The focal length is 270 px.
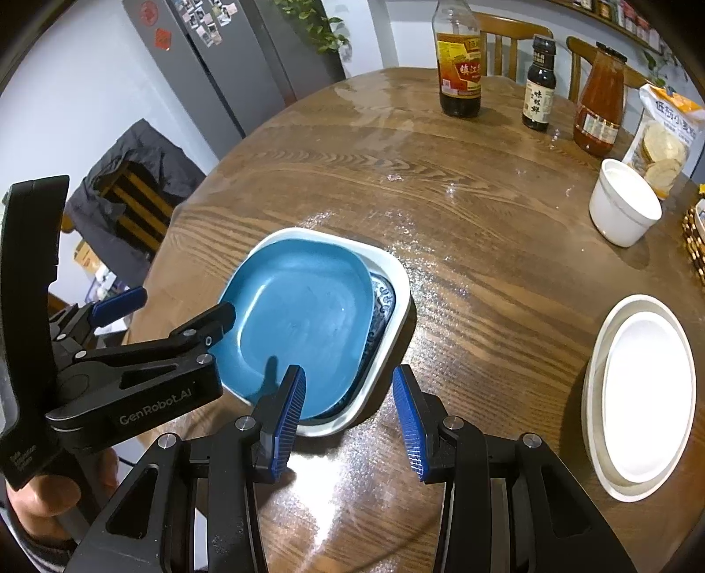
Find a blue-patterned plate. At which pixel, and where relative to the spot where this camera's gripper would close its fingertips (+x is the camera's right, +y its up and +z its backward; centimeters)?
[382,300], offset (2.4, 3.7, -7.6)

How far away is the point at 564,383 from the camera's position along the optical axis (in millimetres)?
153

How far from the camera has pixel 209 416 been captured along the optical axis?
0.206 meters

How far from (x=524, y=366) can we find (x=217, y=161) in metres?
2.117

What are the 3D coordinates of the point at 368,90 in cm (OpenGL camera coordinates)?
(3.6, 41.3, -41.3)

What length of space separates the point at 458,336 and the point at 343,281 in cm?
9.6

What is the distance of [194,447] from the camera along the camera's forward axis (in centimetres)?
6.7

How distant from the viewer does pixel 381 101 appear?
0.377m

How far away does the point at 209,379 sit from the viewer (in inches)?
3.90

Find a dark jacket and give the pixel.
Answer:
(163, 156)

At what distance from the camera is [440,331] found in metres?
0.196

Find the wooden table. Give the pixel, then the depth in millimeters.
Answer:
(485,176), 252 millimeters

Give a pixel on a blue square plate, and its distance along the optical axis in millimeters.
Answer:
(300, 318), 209 millimeters

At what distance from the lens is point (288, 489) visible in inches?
6.58

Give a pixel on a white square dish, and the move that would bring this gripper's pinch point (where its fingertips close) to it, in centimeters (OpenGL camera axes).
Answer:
(397, 282), offset (3.3, 5.0, -6.3)

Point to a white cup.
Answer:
(624,203)

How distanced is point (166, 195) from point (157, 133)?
0.234m

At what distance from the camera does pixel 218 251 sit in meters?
0.292

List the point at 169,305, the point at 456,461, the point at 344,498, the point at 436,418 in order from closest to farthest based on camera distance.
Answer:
the point at 456,461 < the point at 436,418 < the point at 344,498 < the point at 169,305

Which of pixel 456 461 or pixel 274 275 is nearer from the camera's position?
pixel 456 461

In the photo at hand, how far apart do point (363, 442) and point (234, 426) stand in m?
0.124

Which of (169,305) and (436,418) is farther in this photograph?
(169,305)

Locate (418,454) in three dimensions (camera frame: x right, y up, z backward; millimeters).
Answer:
(21, -47, -73)
